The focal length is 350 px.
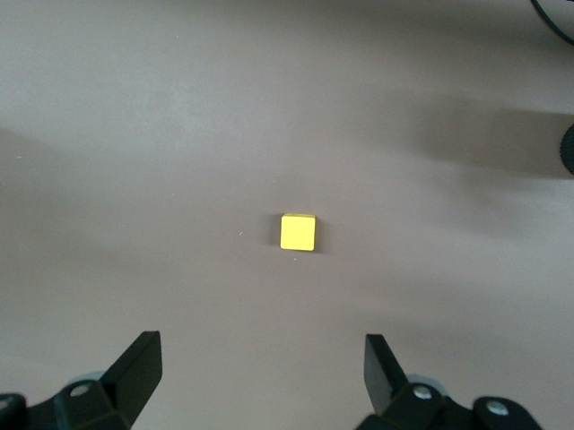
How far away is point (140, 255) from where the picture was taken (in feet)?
1.949

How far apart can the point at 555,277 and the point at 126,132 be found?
73.1 centimetres

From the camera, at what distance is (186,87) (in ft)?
1.837

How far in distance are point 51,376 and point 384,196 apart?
676 millimetres

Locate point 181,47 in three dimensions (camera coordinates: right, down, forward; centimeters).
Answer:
(-17.3, -27.1, 55.5)

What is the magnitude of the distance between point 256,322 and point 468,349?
1.154 feet

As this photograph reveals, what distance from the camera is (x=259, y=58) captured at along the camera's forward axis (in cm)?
54.6

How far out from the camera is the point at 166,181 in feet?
1.895

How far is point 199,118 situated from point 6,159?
35.1 cm

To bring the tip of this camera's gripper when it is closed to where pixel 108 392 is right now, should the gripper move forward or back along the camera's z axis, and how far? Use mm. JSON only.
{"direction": "back", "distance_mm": 51}

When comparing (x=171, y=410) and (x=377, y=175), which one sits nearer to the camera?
(x=377, y=175)

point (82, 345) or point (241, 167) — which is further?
point (82, 345)

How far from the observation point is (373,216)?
0.556m

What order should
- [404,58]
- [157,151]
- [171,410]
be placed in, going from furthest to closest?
[171,410] > [157,151] > [404,58]

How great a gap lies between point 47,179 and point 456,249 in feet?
2.281

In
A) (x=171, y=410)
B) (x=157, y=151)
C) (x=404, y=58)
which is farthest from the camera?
(x=171, y=410)

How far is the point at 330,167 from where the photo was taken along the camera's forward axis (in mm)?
554

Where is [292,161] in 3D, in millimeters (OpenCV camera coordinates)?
(6, -88, 558)

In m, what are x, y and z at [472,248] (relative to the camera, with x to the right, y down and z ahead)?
(0.291, 0.051, 0.548)

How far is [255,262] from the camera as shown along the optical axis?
0.579 meters

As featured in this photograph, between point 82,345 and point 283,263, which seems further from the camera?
point 82,345

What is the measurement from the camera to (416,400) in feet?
0.330

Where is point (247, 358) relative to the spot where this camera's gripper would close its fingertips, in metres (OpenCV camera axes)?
(-0.062, 0.186, 0.433)

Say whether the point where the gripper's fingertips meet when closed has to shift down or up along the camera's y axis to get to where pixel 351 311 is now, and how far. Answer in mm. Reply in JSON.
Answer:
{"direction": "down", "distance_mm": 98}

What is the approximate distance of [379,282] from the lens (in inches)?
22.27

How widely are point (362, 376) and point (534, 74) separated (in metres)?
0.547

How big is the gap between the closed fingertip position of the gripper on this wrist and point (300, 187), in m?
0.412
